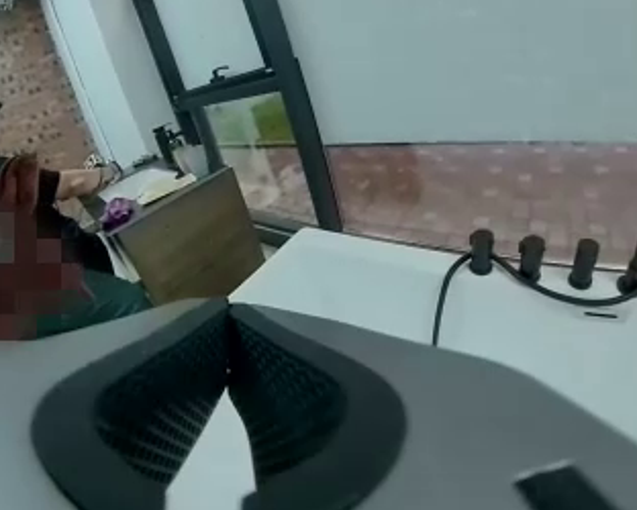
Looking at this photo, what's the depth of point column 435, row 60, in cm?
84.5 cm
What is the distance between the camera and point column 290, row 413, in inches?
3.6 in
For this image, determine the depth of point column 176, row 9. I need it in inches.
45.9 in
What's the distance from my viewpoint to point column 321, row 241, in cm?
89.1 cm
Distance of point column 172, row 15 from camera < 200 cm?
yes
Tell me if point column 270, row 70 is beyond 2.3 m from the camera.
no
